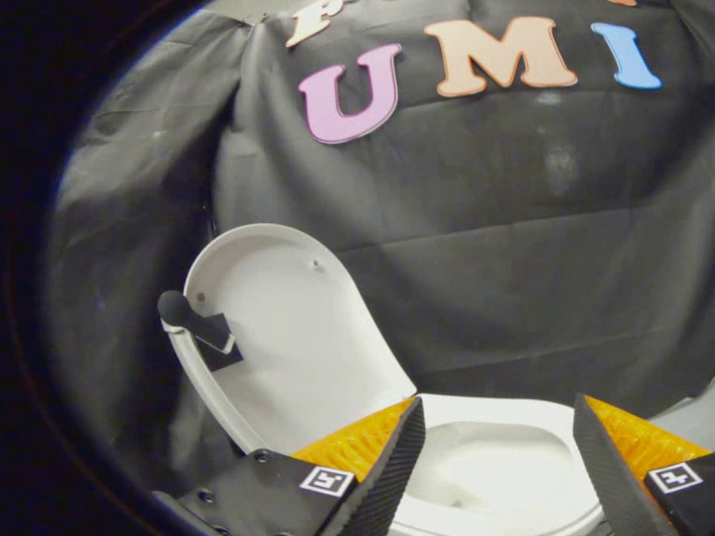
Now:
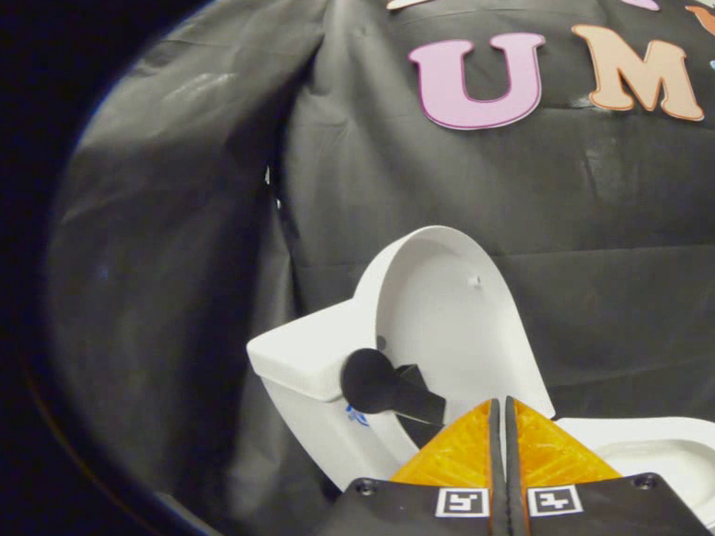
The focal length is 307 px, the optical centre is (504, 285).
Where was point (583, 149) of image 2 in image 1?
[443, 137]
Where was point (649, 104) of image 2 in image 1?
[506, 80]
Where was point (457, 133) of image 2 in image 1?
[336, 146]
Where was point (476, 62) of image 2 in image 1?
[347, 81]
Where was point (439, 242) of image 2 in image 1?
[273, 235]
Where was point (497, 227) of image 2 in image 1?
[370, 222]
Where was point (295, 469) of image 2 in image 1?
[209, 426]
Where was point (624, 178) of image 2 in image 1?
[487, 156]
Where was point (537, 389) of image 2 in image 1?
[388, 363]
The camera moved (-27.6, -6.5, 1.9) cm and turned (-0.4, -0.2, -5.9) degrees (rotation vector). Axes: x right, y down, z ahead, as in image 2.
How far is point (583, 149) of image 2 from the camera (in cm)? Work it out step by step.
Same point in image 1: (443, 137)
Lens distortion: too large to triangulate
Depth ≈ 60.3 cm
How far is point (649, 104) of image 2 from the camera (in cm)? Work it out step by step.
Same point in image 1: (506, 80)
Lens distortion: too large to triangulate
Depth ≈ 55.1 cm
